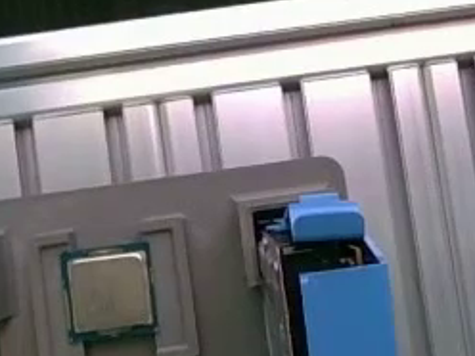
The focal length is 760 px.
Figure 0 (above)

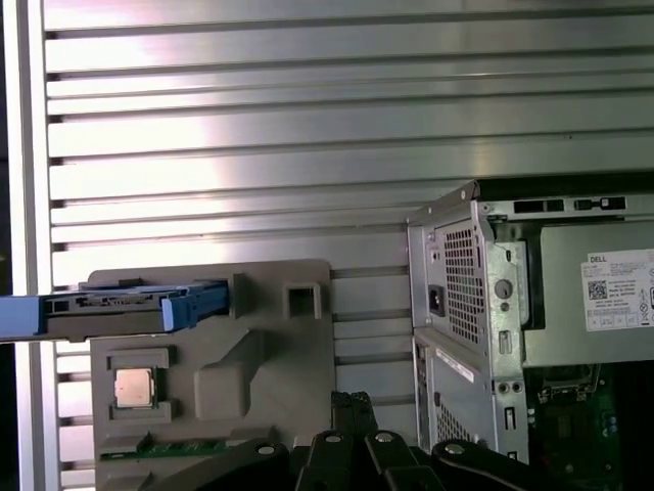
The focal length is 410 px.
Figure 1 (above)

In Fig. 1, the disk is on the left.
